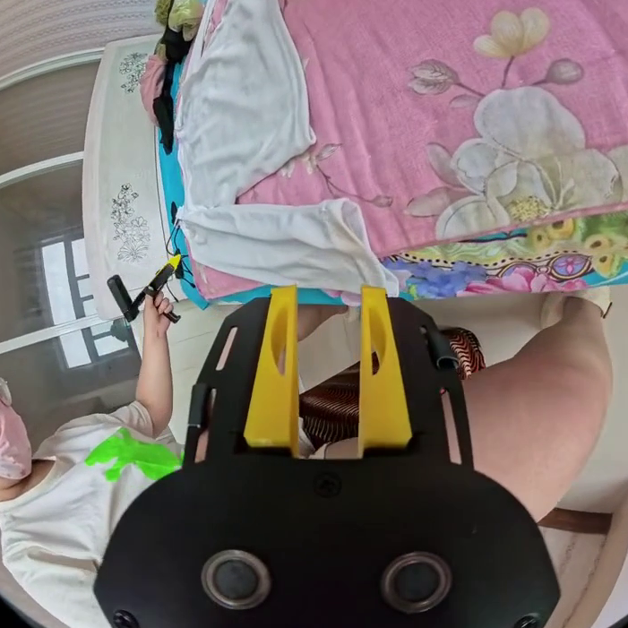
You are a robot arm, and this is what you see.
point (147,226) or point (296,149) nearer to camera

The closer one is point (296,149).

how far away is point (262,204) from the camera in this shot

About 29.0 centimetres from the camera.

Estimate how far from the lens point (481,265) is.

15.7 centimetres or so.

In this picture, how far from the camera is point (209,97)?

Close to 34.7 centimetres.

